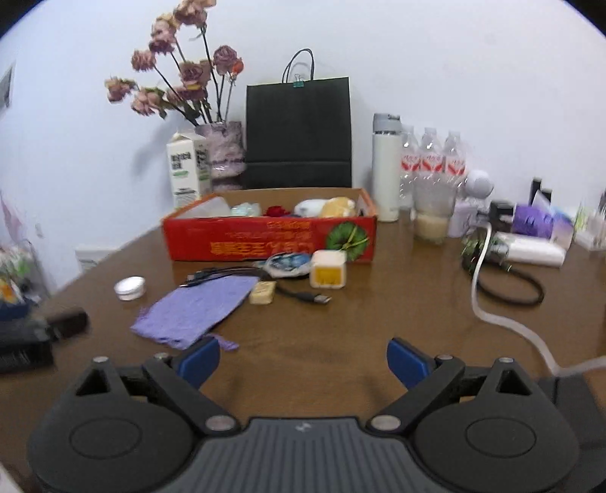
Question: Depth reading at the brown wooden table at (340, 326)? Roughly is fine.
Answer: About 27 cm.

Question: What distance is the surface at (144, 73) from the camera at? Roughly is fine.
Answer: About 64 cm.

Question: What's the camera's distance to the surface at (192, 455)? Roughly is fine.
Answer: About 4 cm.

